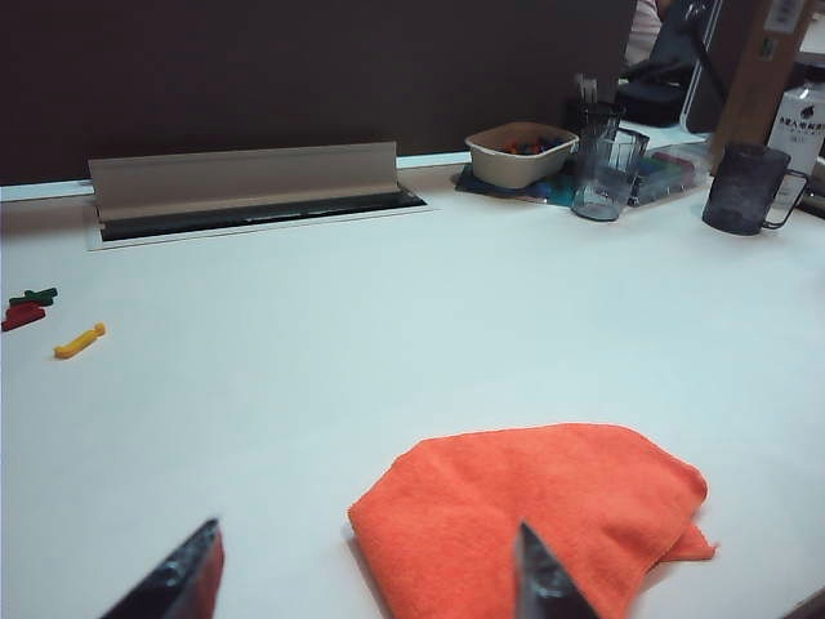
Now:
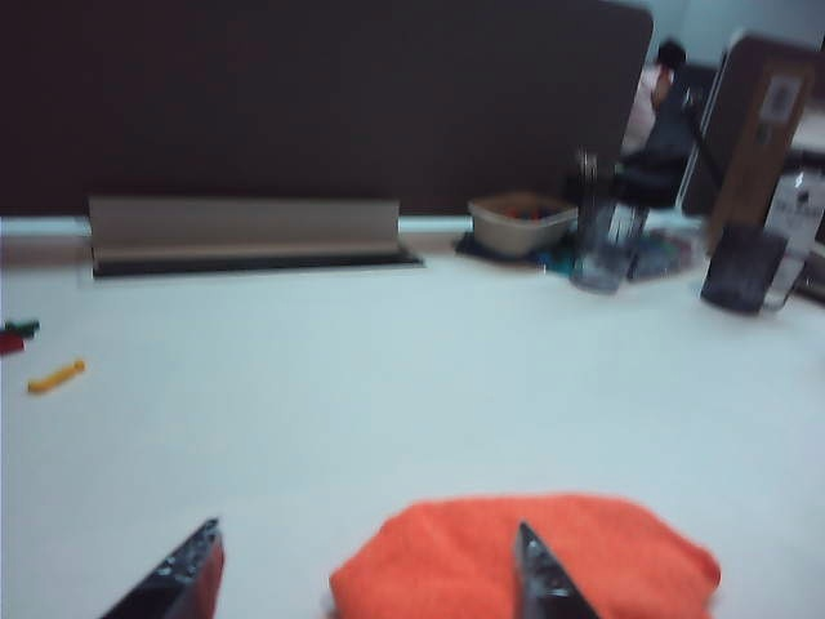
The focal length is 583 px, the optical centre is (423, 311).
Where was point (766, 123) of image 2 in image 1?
[771, 36]
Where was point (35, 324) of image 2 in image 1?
[53, 292]
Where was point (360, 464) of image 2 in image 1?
[370, 407]
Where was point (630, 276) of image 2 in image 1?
[632, 202]
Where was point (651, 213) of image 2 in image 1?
[653, 136]
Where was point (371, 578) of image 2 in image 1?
[385, 510]
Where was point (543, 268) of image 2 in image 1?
[544, 199]
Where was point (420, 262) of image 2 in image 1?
[421, 202]
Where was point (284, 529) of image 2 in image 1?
[304, 470]
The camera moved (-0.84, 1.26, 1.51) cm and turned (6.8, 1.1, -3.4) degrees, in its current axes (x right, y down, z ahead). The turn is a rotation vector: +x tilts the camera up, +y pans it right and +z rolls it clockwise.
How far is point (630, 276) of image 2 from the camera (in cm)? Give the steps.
Match in image 1: (632, 202)
Lens distortion: small
Corrected for the turn = (632, 202) rotated by (-6.8, -1.1, 3.4) degrees = (621, 285)
Shift in x = 621 - 630 = -9 px, too small to triangulate
Depth ~ 80.0 cm
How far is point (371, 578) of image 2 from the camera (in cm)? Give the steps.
Match in image 1: (385, 510)
Lens distortion: small
Corrected for the turn = (385, 510) rotated by (-6.8, -1.1, 3.4) degrees = (357, 588)
Shift in x = 357 - 371 = -14 px
Pixels from centre = 357 - 423 = -66 px
Depth = (focal length * move right - pixels from centre * move ahead) / shift = (583 * (-0.84) - (-66) * 1.51) / (-14) = (-489.72 - (-99.66)) / (-14) = -390.06 / (-14) = 27.9 cm
